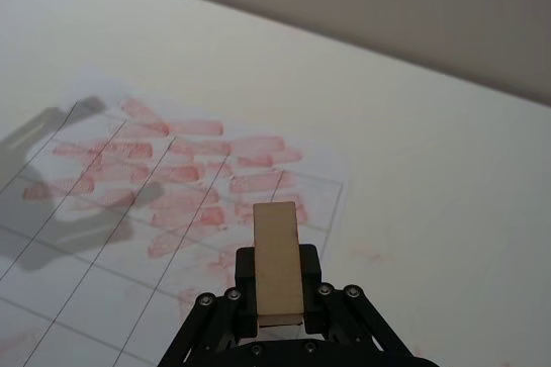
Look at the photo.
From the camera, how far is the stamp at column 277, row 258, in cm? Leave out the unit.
15.5
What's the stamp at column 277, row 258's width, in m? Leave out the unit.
0.018
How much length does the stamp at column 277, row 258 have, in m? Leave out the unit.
0.048
